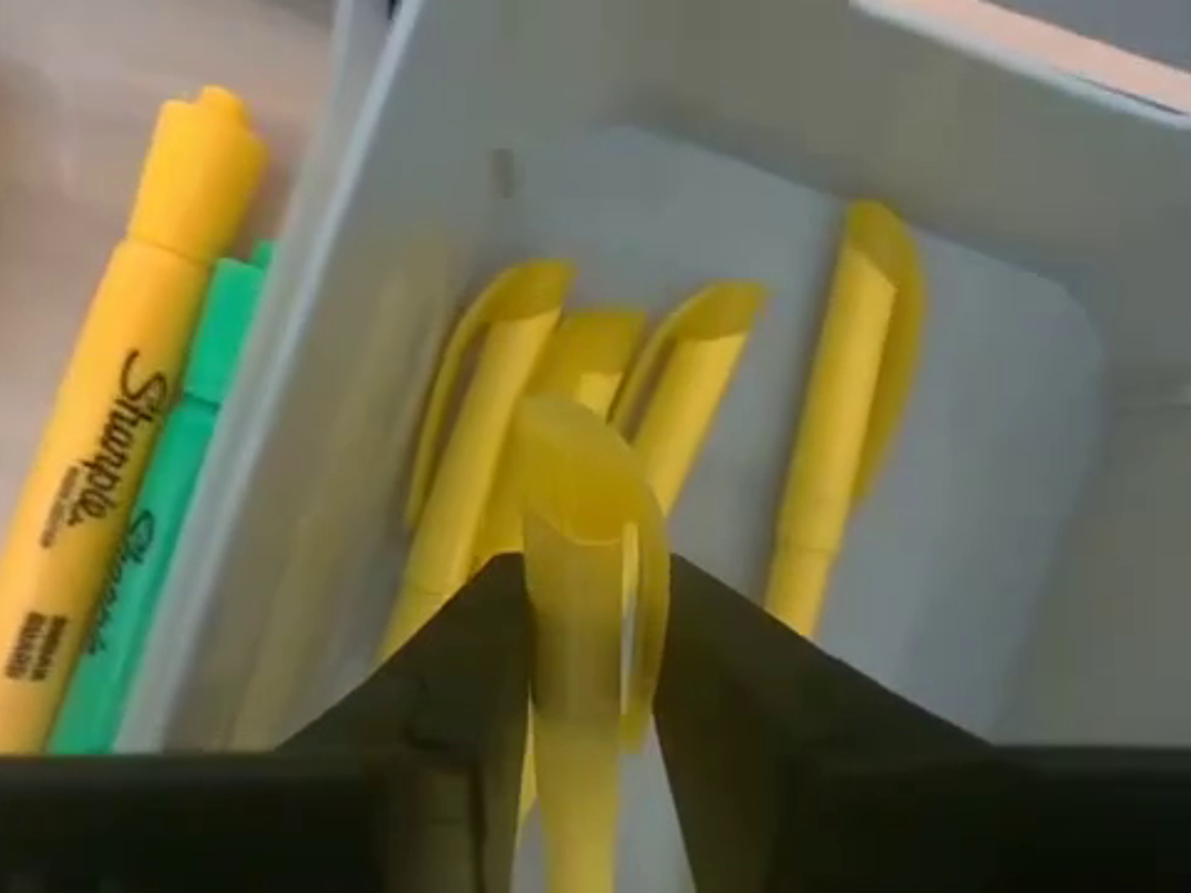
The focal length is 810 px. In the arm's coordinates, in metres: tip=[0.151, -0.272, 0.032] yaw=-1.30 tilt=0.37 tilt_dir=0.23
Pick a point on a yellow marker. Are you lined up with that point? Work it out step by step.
Yellow marker: at (581, 537)
Going straight down, the gripper lands at: (593, 589)
Gap right in the picture ~ -0.002 m
Gap up in the picture ~ 0.009 m
Picture right, in the arm's axes = (cos(yaw), sin(yaw)) = (cos(-1.30), sin(-1.30)) = (0.267, -0.964)
Picture up, in the arm's axes = (-sin(yaw), cos(yaw)) = (0.964, 0.267)
Move = gap right * picture right + gap up * picture up = -0.002 * (0.267, -0.964) + 0.009 * (0.964, 0.267) = (0.008, 0.004) m
New position = tip + move = (0.151, -0.272) + (0.008, 0.004) = (0.159, -0.268) m
Distance to move = sqrt(0.008**2 + 0.004**2) = 0.009 m
Lined up (within 0.02 m)? 0.009 < 0.02, so yes
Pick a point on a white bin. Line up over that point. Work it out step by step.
White bin: at (1018, 373)
Going straight down, the gripper lands at: (593, 589)
Gap right in the picture ~ 0.084 m
Gap up in the picture ~ 0.034 m
Picture right, in the arm's axes = (cos(yaw), sin(yaw)) = (cos(-1.30), sin(-1.30)) = (0.267, -0.964)
Picture up, in the arm's axes = (-sin(yaw), cos(yaw)) = (0.964, 0.267)
Move = gap right * picture right + gap up * picture up = 0.084 * (0.267, -0.964) + 0.034 * (0.964, 0.267) = (0.055, -0.072) m
New position = tip + move = (0.151, -0.272) + (0.055, -0.072) = (0.206, -0.344) m
Distance to move = sqrt(0.055**2 + (-0.072)**2) = 0.091 m
Lined up before moving (within 0.02 m)? 0.091 >= 0.02, so no
